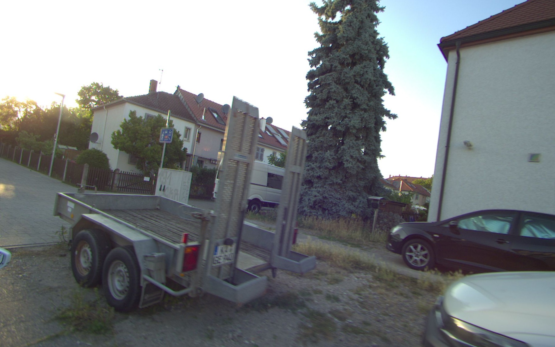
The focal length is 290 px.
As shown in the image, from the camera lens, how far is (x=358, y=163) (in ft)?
34.5

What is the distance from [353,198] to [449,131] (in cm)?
390

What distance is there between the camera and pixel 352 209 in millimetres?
10156

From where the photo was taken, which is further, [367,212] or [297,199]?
[367,212]

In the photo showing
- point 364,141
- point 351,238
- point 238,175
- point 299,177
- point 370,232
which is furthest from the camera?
point 364,141

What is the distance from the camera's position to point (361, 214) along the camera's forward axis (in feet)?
33.9

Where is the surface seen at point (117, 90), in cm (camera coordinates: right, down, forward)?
(-2922, -1574, 5157)

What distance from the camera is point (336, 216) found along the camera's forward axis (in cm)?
1045

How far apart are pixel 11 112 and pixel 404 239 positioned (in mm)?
34997

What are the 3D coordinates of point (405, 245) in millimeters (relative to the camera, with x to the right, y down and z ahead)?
(2681, 1305, 6013)

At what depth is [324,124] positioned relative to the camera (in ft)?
37.1

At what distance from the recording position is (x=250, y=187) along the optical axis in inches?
109

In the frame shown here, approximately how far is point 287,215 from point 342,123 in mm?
7680

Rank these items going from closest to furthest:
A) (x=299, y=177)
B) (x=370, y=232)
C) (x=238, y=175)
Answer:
1. (x=238, y=175)
2. (x=299, y=177)
3. (x=370, y=232)

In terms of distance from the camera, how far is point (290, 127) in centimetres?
361

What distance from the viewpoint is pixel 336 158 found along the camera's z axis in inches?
431

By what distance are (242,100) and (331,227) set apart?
7.95 m

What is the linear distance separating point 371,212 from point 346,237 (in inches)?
103

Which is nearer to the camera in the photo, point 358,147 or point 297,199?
point 297,199

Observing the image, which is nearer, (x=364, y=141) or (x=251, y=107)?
(x=251, y=107)

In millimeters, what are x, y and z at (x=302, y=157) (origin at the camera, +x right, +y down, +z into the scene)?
(333, -327, 4038)

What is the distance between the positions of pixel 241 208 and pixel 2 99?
35679 millimetres

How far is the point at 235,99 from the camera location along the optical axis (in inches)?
106
